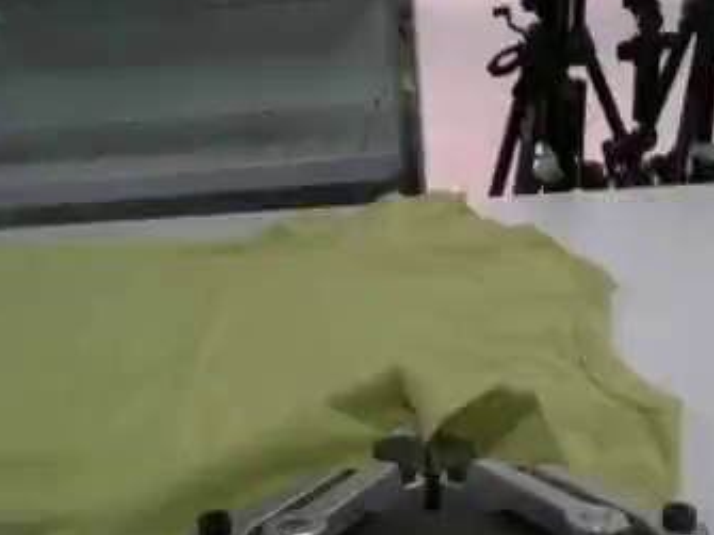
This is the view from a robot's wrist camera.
Query: Judging from the image, how far is pixel (408, 1) from pixel (248, 359) (inches)?
Result: 25.4 inches
Query: The T-shirt @ (207, 354): less than 27 inches from camera? (Y/N)
Result: Y
Query: Compared with pixel (248, 359), is pixel (303, 50) farther from the camera? (Y/N)
Result: Y
Query: Check: pixel (141, 186) nearer than 89 inches to camera? (Y/N)
Result: Y
Query: I'd like to know how much farther pixel (258, 305) is than pixel (207, 416) from where the camera is. In inches, please.
Result: 4.5 inches
Query: How far would I have to move to get from the T-shirt @ (207, 354) to pixel (258, 305) in a straight line (inches)?
Result: 2.5 inches
